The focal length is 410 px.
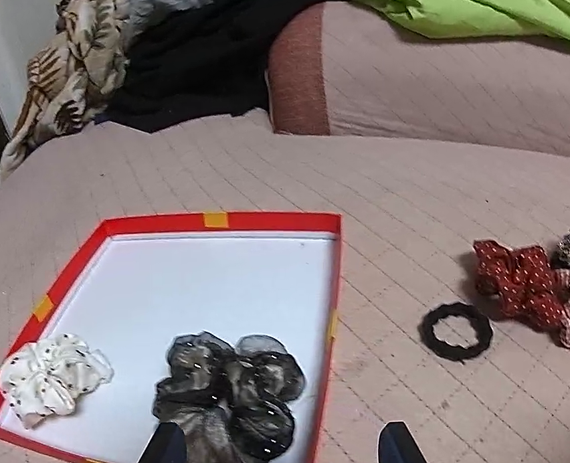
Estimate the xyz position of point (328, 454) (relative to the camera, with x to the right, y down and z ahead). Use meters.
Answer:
(0.027, 0.136, 0.226)

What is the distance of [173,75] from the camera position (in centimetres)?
69.3

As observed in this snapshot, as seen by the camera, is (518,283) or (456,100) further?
(456,100)

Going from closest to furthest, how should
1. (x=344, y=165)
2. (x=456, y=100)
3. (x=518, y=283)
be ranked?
(x=518, y=283) < (x=344, y=165) < (x=456, y=100)

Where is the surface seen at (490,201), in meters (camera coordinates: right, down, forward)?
(0.238, -0.046, 0.442)

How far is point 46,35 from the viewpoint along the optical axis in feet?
3.03

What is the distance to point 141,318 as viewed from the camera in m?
0.33

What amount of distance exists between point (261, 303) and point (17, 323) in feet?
0.86

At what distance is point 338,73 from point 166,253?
1.305 ft

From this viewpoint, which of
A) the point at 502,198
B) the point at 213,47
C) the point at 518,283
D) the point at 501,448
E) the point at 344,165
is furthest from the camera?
the point at 213,47

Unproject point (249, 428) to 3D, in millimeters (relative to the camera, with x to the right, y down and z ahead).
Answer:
(-20, 109, 210)

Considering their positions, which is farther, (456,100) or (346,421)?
(456,100)

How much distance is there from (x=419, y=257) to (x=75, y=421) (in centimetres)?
32.7

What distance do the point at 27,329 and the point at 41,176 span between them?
45.3 centimetres

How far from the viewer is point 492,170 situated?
1.653 feet

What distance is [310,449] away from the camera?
0.735ft

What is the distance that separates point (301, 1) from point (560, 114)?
0.47 metres

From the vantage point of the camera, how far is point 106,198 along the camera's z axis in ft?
1.78

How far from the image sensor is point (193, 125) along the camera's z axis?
0.68 m

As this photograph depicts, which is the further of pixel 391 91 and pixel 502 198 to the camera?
pixel 391 91

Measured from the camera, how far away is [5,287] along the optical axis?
41.3 centimetres

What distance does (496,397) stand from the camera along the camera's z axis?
0.807 feet

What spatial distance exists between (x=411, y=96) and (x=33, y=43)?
1.02 m
